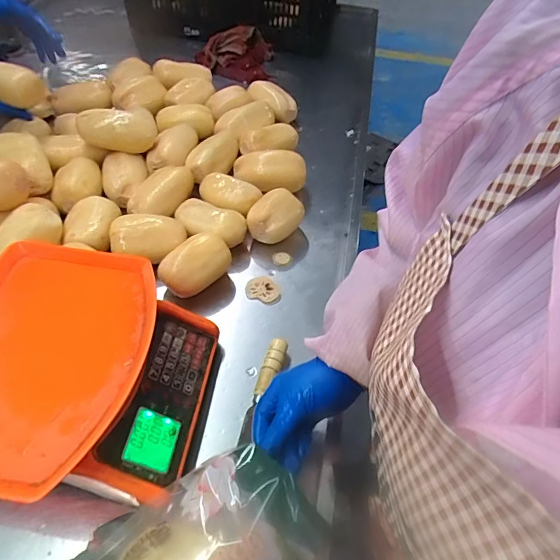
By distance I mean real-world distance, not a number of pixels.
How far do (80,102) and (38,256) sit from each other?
1.786 ft

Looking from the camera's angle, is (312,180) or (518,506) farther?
(312,180)

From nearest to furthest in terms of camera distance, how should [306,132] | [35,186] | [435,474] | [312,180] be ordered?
[435,474] < [35,186] < [312,180] < [306,132]

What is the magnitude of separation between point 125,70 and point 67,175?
365mm

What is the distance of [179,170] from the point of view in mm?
756

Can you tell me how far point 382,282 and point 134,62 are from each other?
845 millimetres

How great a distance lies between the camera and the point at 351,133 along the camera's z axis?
0.957 m

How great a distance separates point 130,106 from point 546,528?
1000 millimetres

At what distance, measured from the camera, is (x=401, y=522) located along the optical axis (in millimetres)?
250

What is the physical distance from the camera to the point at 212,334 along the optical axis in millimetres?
581

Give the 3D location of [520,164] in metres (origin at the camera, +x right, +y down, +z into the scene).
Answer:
(0.113, -0.054, 0.197)

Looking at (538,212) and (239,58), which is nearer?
(538,212)

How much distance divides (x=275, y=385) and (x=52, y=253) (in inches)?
13.15

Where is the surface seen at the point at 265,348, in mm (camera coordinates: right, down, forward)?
(-22, 101, 616)

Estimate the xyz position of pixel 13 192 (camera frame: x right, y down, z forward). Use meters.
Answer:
(-0.404, -0.133, 0.634)

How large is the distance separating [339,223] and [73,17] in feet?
3.572

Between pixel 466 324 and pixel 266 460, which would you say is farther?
pixel 266 460

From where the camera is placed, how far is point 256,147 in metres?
0.811

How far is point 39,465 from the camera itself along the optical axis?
0.382 meters

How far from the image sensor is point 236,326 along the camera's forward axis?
0.633 meters

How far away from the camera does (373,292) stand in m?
0.433

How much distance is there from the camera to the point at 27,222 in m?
0.622

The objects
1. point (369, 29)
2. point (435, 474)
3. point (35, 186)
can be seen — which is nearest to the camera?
point (435, 474)
